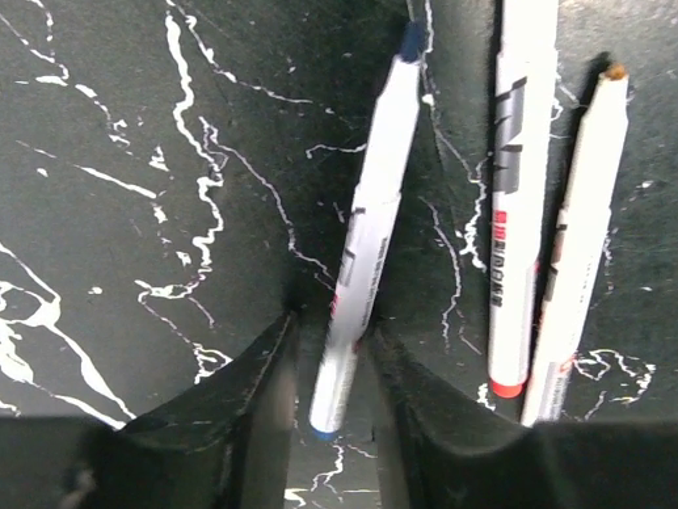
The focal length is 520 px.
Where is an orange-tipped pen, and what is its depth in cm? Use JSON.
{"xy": [582, 244], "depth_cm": 11.2}
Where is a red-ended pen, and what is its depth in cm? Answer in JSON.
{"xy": [517, 205], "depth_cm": 10.6}
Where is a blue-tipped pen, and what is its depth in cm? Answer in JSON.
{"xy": [366, 231], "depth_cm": 11.7}
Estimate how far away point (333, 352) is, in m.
0.14
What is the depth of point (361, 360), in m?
0.16
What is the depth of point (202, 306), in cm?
14.8
